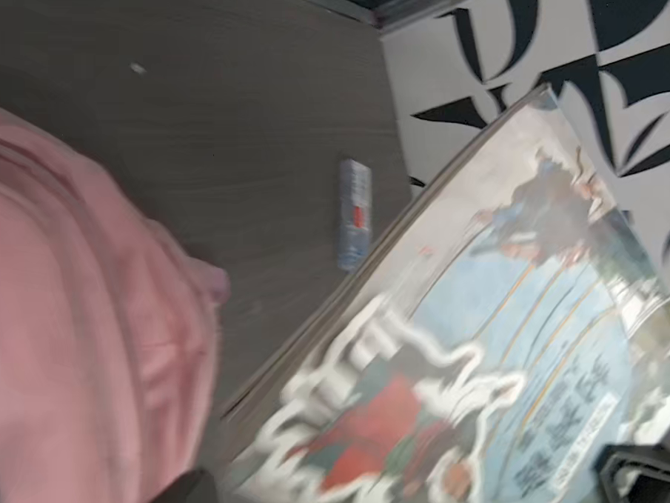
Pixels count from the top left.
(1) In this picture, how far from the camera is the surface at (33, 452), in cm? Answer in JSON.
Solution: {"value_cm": 28.1}
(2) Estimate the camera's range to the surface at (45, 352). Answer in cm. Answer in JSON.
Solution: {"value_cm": 28.4}
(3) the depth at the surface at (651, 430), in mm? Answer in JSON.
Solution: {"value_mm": 265}
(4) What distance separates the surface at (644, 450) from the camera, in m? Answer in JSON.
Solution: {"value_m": 0.263}
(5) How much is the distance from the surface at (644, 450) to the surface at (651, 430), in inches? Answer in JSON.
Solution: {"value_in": 0.5}
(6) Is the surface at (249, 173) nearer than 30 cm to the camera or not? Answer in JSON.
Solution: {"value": false}
